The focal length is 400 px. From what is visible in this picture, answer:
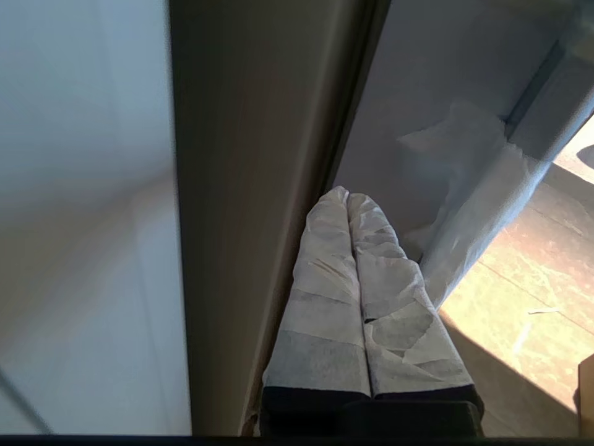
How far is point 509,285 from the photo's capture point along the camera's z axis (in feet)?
5.002

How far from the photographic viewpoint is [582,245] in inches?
68.55

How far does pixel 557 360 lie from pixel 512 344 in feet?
0.523

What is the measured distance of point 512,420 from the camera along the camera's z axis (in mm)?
1156

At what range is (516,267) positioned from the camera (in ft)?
5.244

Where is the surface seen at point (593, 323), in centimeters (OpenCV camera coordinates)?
(110.6, 37.3, 144.9)

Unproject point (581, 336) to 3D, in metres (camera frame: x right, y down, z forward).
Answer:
(1.021, 0.408, 1.397)

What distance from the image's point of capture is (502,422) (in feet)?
3.771

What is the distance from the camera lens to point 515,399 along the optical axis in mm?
1203

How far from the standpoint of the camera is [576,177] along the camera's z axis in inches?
25.62

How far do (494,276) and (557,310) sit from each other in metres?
0.251

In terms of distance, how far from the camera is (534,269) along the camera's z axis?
1600mm

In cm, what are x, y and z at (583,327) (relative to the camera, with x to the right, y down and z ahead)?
(105.1, 38.6, 142.8)

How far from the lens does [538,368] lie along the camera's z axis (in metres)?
1.288
